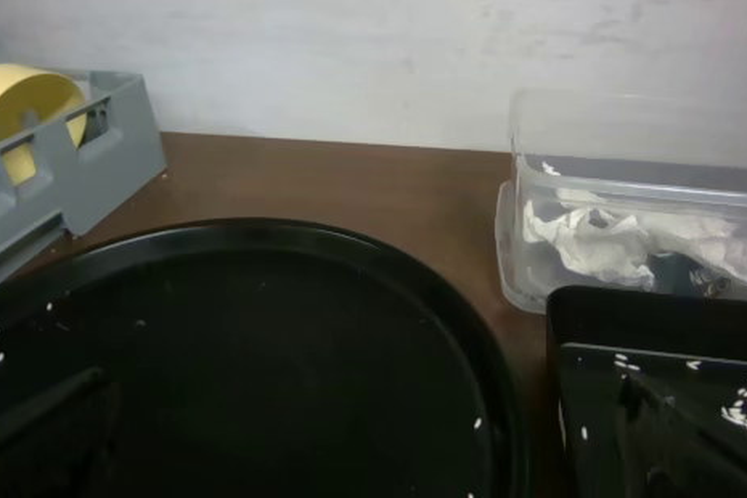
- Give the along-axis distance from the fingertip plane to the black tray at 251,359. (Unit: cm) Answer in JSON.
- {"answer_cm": 18.2}
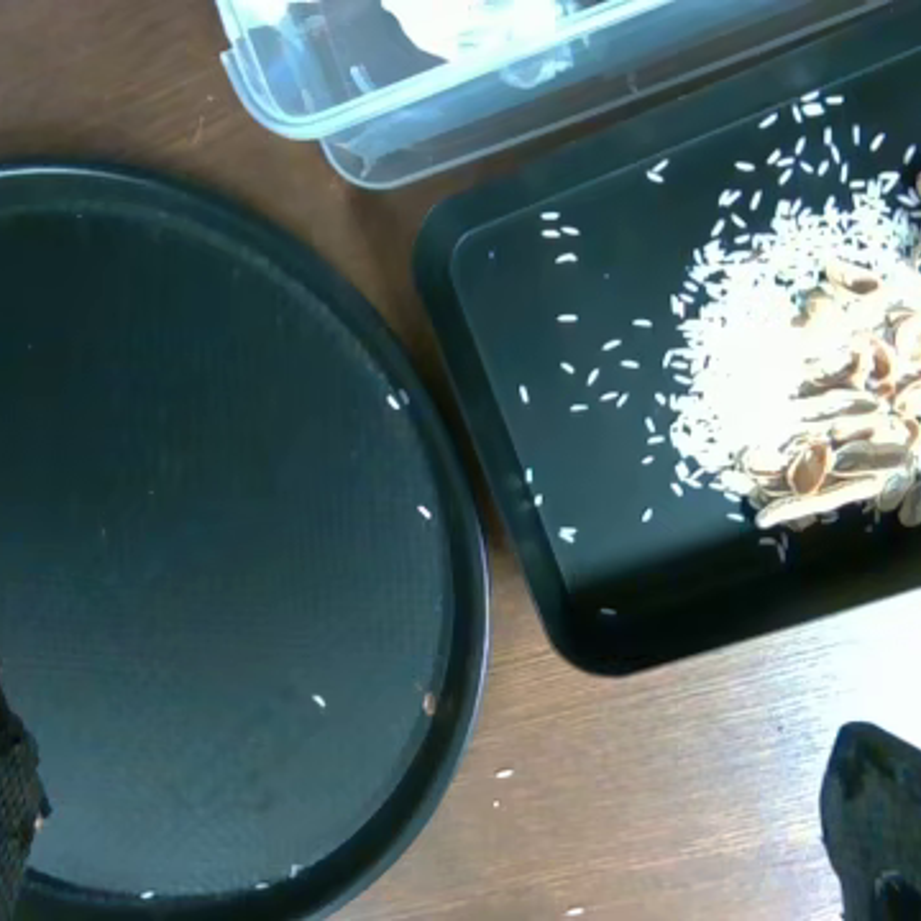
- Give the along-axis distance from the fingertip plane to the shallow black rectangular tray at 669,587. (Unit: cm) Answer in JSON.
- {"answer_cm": 21.4}
